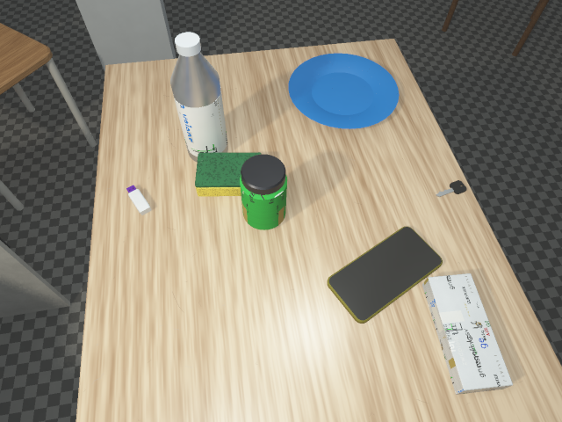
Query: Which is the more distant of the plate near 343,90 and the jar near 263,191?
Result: the plate
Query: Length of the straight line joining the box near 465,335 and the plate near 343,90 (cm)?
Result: around 45.4 centimeters
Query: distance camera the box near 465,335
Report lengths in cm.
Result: around 49.1 centimeters
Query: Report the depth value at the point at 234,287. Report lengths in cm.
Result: around 54.6 centimeters
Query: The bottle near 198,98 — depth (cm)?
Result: around 54.4 centimeters
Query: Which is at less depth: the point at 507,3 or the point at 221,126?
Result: the point at 221,126
